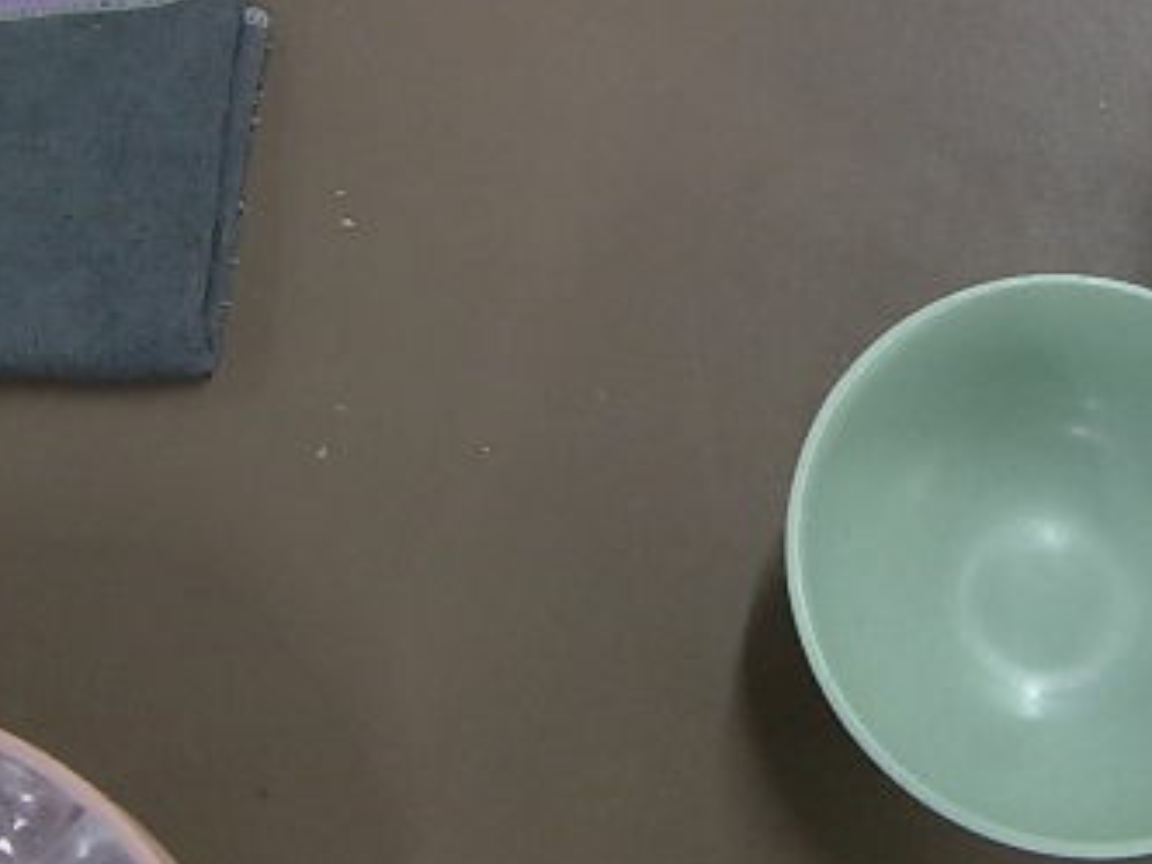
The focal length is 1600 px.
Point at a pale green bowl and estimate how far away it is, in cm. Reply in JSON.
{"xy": [1080, 560], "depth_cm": 41.5}
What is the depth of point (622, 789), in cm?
41.0
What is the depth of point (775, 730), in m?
0.41
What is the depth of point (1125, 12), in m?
0.48
